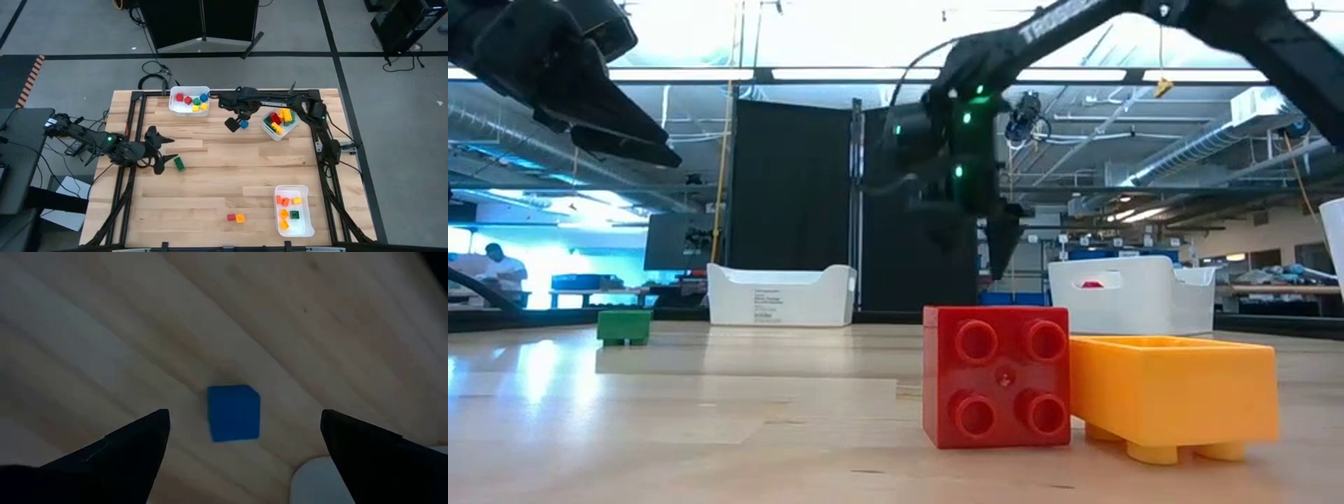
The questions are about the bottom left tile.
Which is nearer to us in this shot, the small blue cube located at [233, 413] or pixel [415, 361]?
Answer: The small blue cube located at [233, 413].
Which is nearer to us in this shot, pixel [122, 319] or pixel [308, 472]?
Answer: Pixel [122, 319].
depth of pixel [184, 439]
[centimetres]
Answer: Around 17.0cm.
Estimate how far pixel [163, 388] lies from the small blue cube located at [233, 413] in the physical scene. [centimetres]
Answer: Around 5.4cm.
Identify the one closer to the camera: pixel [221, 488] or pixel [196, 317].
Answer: Pixel [196, 317].
